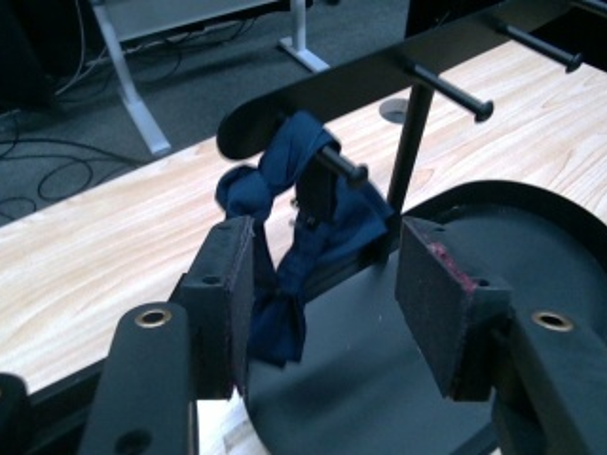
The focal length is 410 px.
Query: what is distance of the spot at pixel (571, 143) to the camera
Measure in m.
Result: roughly 0.427 m
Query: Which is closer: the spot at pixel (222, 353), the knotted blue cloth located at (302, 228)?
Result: the spot at pixel (222, 353)
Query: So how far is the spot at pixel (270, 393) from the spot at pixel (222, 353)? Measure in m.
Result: roughly 0.210 m
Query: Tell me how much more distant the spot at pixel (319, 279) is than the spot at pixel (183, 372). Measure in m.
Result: roughly 0.258 m
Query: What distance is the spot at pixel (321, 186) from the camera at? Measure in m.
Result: roughly 0.169 m
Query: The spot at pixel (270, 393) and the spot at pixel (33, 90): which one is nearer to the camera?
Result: the spot at pixel (270, 393)
